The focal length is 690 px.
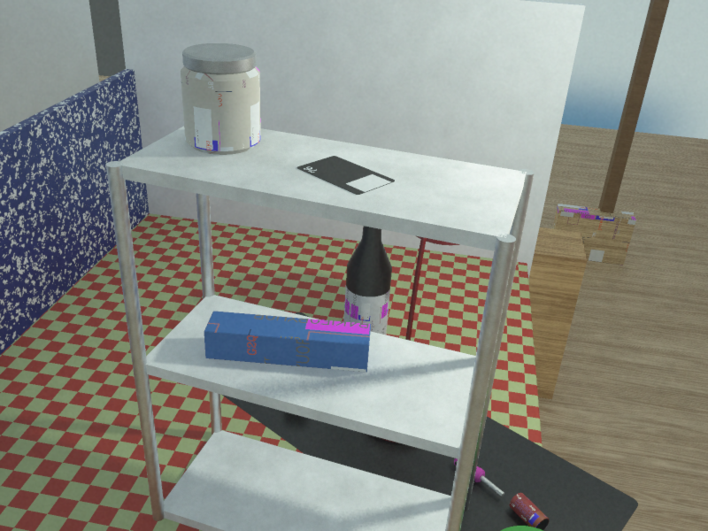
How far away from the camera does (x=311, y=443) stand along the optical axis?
104.5 centimetres

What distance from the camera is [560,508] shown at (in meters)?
0.962

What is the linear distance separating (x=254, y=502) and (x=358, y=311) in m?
0.361

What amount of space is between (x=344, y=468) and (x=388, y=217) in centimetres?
51.2

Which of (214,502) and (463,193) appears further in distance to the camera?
(214,502)

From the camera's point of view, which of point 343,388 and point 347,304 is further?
point 347,304

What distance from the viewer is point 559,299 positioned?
2.180m

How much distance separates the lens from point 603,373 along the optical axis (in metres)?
2.522

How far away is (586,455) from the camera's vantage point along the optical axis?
2151 mm

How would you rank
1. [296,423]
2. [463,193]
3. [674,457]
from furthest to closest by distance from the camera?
1. [674,457]
2. [296,423]
3. [463,193]

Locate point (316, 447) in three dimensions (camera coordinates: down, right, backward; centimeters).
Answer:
(27.5, -5.7, -103.9)

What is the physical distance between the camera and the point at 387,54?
1.412m

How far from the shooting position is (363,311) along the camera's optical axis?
1.150 metres

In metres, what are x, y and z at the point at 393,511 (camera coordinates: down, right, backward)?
(0.331, 0.053, -0.923)

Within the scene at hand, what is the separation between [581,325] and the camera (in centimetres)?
279.0

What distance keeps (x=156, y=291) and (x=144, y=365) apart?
0.633 meters

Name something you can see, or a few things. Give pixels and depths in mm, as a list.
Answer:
- jar [220,98]: 671 mm
- box [288,341]: 780 mm
- card [346,174]: 674 mm
- battery [528,511]: 924 mm

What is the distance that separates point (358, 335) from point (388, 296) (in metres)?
0.375
